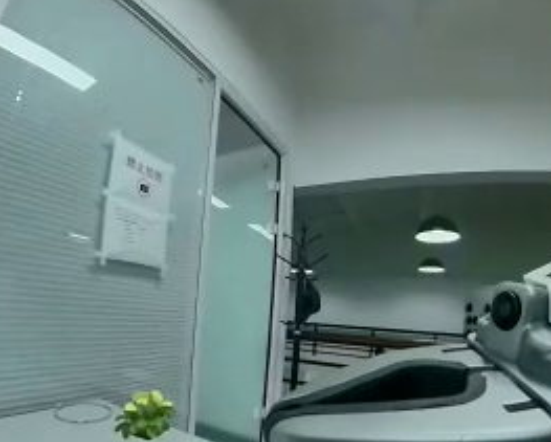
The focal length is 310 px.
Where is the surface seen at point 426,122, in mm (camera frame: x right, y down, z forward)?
(1077, -733, 2300)

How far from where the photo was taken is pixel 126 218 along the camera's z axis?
1.074m

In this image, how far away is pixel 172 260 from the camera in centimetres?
128.4

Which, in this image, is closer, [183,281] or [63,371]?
[63,371]

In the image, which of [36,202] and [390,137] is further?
[390,137]

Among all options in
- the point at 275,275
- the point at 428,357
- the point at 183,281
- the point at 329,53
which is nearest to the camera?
the point at 428,357

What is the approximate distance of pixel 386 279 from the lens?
370.7 centimetres

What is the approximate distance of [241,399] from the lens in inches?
72.07

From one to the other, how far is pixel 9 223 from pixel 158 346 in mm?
737

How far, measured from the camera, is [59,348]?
0.753 metres

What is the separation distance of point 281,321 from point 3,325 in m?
1.662

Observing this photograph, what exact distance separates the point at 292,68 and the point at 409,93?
988 mm

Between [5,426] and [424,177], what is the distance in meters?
2.547

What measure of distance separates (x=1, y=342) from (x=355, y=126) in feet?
8.340

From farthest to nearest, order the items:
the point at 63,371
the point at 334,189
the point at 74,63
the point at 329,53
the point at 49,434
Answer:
1. the point at 329,53
2. the point at 334,189
3. the point at 74,63
4. the point at 63,371
5. the point at 49,434

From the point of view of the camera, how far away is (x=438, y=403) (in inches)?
3.77

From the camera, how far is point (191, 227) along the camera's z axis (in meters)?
1.426

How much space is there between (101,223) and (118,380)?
22.50 inches

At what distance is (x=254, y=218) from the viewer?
2.091 metres

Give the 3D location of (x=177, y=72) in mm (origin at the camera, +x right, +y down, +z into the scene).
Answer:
(-432, -719, 1455)

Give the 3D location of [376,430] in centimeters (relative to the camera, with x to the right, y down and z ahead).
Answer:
(3.5, 6.4, 8.6)

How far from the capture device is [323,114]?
104.85 inches

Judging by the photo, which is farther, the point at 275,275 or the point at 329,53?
the point at 329,53
